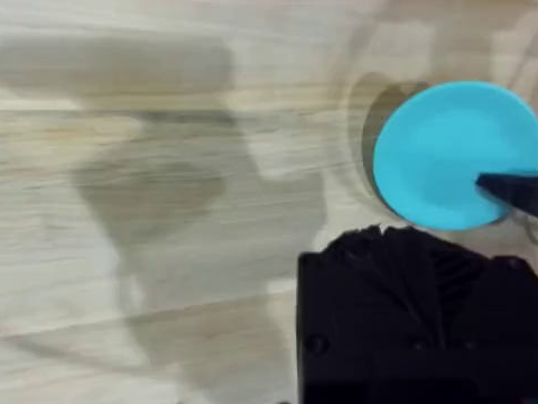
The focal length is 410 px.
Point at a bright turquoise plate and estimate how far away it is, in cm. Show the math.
Location: (462, 132)
Edges: (404, 217), (508, 91)
Apparent size = √((508 - 404)² + (217 - 91)²) = 163 px
Real size ≈ 11.5 cm
Distance from the camera = focal length × real size / apparent size = 410 × 11.5 / 163 = 28.9 cm
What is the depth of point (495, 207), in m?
0.319
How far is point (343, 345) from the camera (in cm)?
12.7
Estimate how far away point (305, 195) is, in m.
0.311
